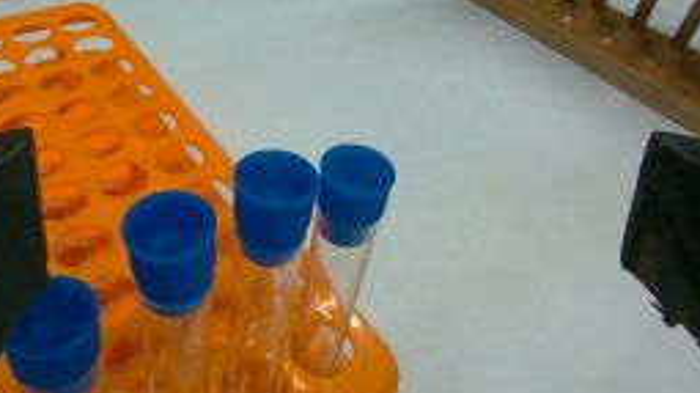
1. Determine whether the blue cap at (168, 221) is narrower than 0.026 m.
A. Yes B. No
A. Yes
